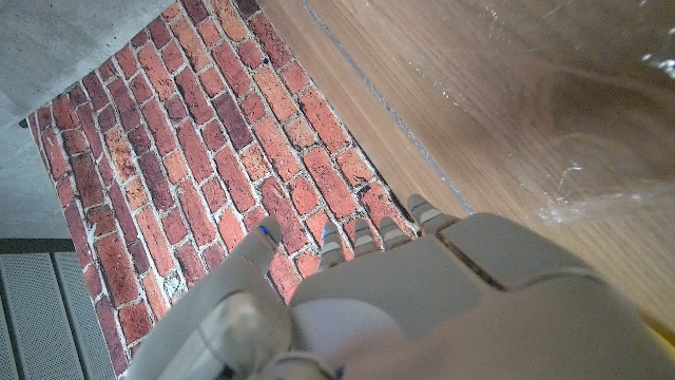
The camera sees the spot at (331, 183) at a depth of 57.3 centimetres.
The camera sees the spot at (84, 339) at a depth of 112.2 centimetres.
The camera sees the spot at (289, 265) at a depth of 56.0 centimetres.
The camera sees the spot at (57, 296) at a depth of 115.3 centimetres.
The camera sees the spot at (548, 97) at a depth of 11.6 centimetres.
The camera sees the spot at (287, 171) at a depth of 59.8 centimetres.
